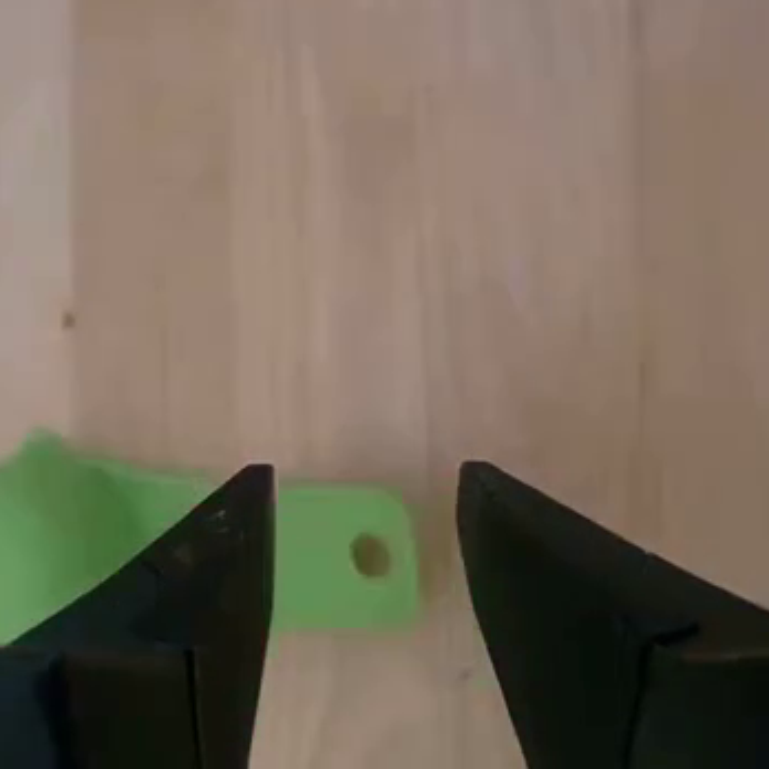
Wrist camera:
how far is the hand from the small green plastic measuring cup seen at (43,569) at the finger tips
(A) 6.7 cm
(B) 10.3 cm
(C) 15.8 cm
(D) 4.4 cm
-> (B)
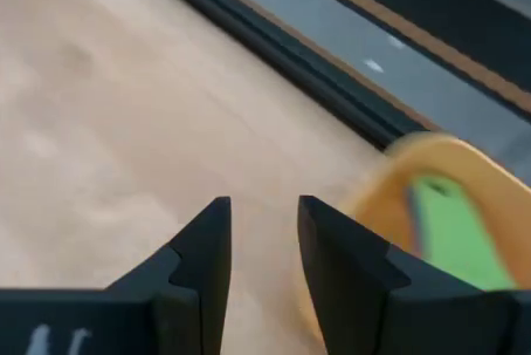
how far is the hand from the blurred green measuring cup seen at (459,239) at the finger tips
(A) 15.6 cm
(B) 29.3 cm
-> (A)
